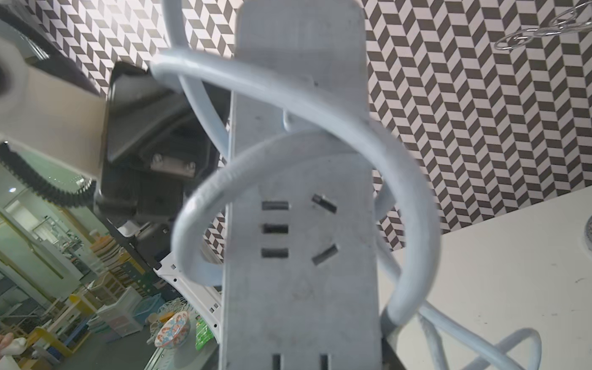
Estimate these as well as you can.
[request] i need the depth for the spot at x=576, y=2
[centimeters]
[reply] 48.7
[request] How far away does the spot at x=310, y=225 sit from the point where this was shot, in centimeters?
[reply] 8.3
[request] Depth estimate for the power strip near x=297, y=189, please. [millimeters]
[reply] 85
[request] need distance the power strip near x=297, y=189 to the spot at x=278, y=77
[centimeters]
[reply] 3.0
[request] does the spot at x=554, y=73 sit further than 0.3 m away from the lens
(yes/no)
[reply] yes
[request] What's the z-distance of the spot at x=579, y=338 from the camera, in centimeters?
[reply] 41.0
